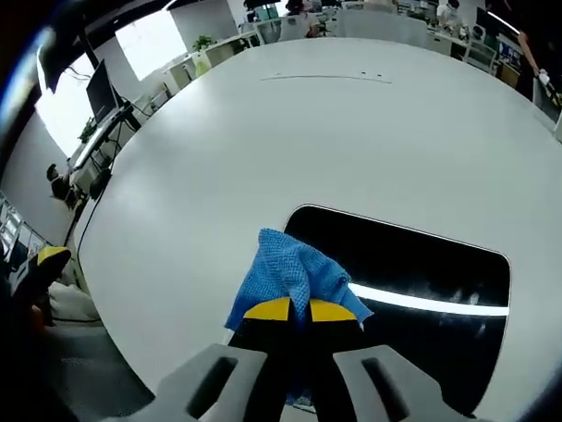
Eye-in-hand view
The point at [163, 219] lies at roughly 8.8 in from the camera.
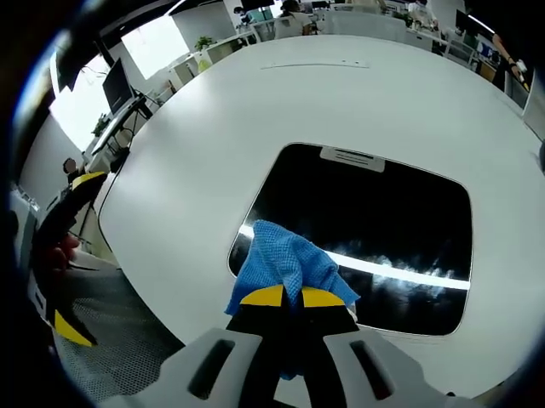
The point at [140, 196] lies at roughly 10.2 in from the camera.
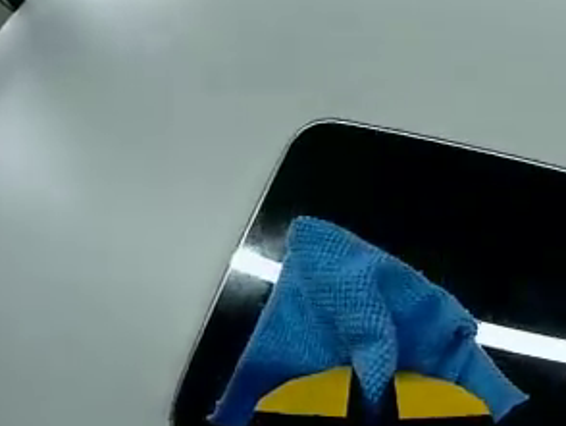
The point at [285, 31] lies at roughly 9.3 in from the camera.
